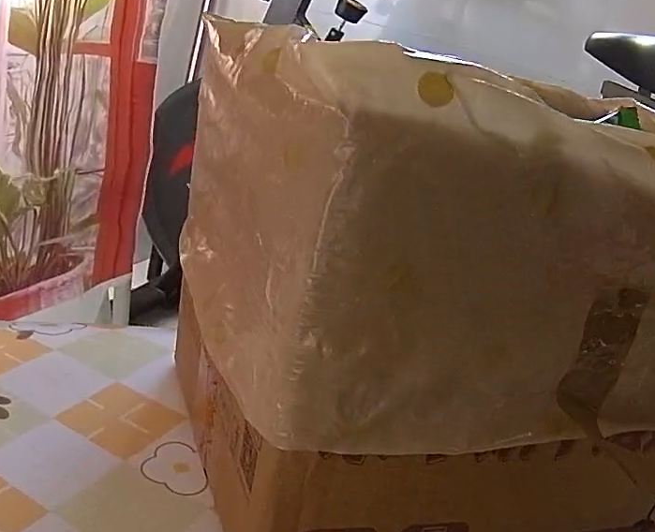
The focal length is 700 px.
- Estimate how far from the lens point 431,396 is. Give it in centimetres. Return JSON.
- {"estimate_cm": 24.1}
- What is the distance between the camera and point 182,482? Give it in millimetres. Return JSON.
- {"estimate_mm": 342}
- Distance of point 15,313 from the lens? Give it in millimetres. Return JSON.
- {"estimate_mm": 970}
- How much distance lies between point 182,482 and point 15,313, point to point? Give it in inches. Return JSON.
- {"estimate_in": 29.1}
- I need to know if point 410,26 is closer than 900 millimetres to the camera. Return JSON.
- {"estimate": false}
